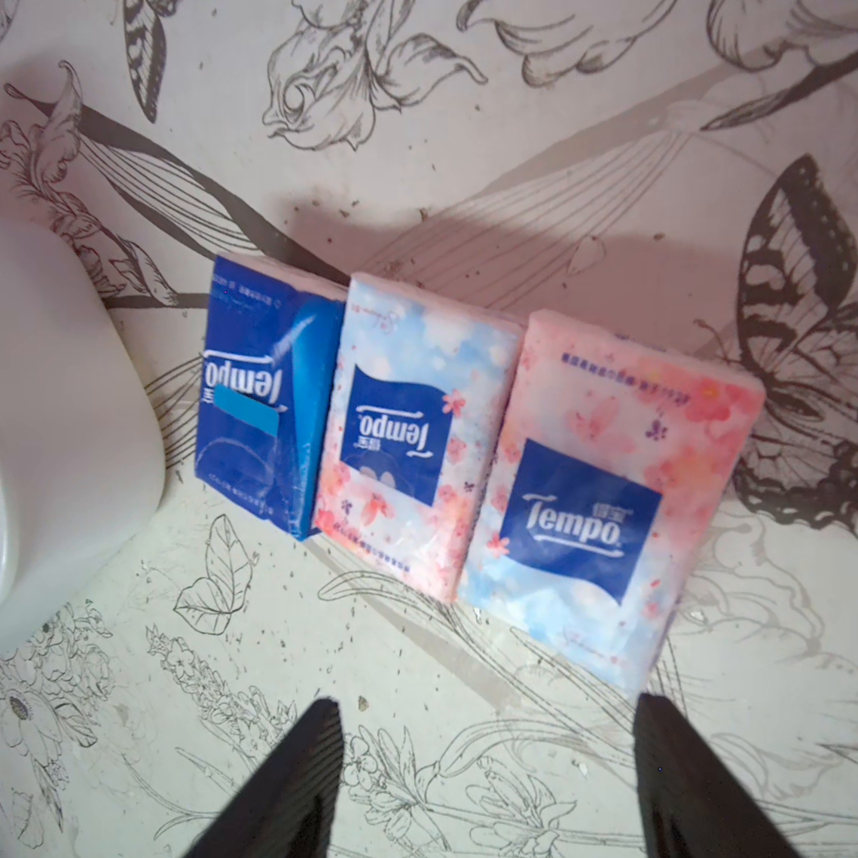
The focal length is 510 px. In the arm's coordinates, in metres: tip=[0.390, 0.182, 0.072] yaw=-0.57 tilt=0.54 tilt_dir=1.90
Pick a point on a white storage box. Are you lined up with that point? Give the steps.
White storage box: at (46, 377)
Where the gripper would land: (552, 638)
Error right in the image ≈ -0.188 m
Error up in the image ≈ 0.058 m
Image right, in the arm's axes = (cos(yaw), sin(yaw)) = (cos(-0.57), sin(-0.57)) = (0.842, -0.540)
Image up, in the arm's axes = (-sin(yaw), cos(yaw)) = (0.540, 0.842)
Move = error right × image right + error up × image up = -0.188 × (0.842, -0.540) + 0.058 × (0.540, 0.842) = (-0.127, 0.150) m
New position = tip + move = (0.390, 0.182) + (-0.127, 0.150) = (0.263, 0.332) m
Length of the move = √((-0.127)² + 0.150²) = 0.197 m
Lined up (within 0.02 m)? 0.197 ≥ 0.02, so no
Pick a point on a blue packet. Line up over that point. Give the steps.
Blue packet: at (277, 311)
Where the gripper would land: (552, 638)
Error right in the image ≈ -0.084 m
Error up in the image ≈ 0.077 m
Image right, in the arm's axes = (cos(yaw), sin(yaw)) = (cos(-0.57), sin(-0.57)) = (0.842, -0.540)
Image up, in the arm's axes = (-sin(yaw), cos(yaw)) = (0.540, 0.842)
Move = error right × image right + error up × image up = -0.084 × (0.842, -0.540) + 0.077 × (0.540, 0.842) = (-0.029, 0.110) m
New position = tip + move = (0.390, 0.182) + (-0.029, 0.110) = (0.361, 0.292) m
Length of the move = √((-0.029)² + 0.110²) = 0.114 m
Lined up before the move (within 0.02 m)? 0.114 ≥ 0.02, so no
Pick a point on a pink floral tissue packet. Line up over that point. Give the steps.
Pink floral tissue packet: at (629, 421)
Where the gripper would land: (552, 638)
Error right in the image ≈ 0.018 m
Error up in the image ≈ 0.052 m
Image right, in the arm's axes = (cos(yaw), sin(yaw)) = (cos(-0.57), sin(-0.57)) = (0.842, -0.540)
Image up, in the arm's axes = (-sin(yaw), cos(yaw)) = (0.540, 0.842)
Move = error right × image right + error up × image up = 0.018 × (0.842, -0.540) + 0.052 × (0.540, 0.842) = (0.043, 0.034) m
New position = tip + move = (0.390, 0.182) + (0.043, 0.034) = (0.433, 0.216) m
Length of the move = √(0.043² + 0.034²) = 0.055 m
Lined up before the move (within 0.02 m)? 0.055 ≥ 0.02, so no
